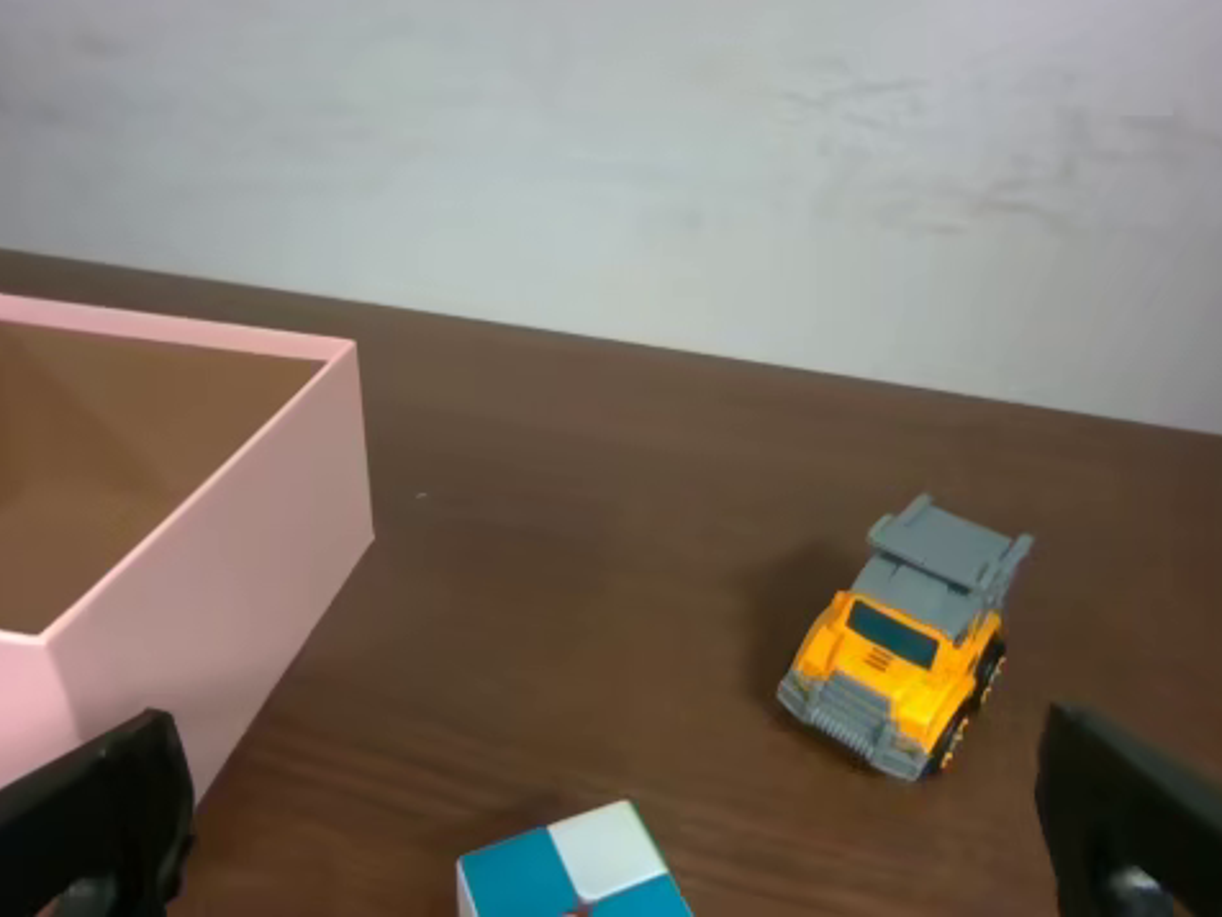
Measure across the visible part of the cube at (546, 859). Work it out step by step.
Actual size ≈ 5.1 cm
Opposite edges: (463, 859), (661, 859)
Apparent size = 661 - 463 = 198 px
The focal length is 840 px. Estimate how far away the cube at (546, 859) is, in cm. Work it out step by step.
Distance from the camera = focal length · actual size / apparent size = 840 · 5.1 / 198 = 21.6 cm
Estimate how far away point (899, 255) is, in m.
0.571
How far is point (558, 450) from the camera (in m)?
0.492
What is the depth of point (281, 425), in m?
0.296
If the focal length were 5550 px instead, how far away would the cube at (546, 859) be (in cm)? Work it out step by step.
Distance from the camera = focal length · actual size / apparent size = 5550 · 5.1 / 198 = 143.0 cm
